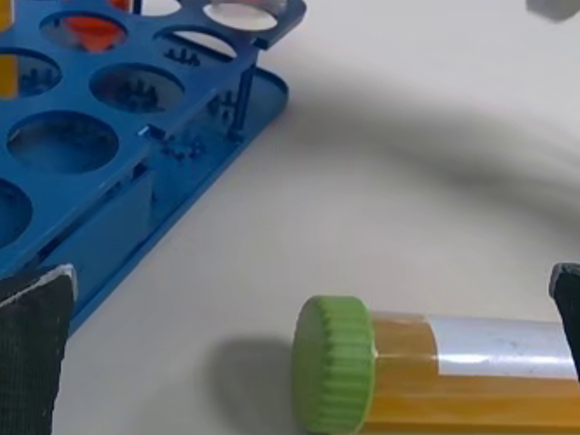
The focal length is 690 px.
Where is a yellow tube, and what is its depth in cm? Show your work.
Pixel: (460, 369)
Endpoints: (441, 317), (441, 432)
Apparent size = 432 − 317 = 115 px
True size ≈ 3.1 cm
Distance from the camera = focal length × true size ÷ apparent size = 690 × 3.1 ÷ 115 = 18.6 cm
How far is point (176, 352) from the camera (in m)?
0.189
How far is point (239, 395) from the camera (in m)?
0.181
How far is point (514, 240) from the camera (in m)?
0.250
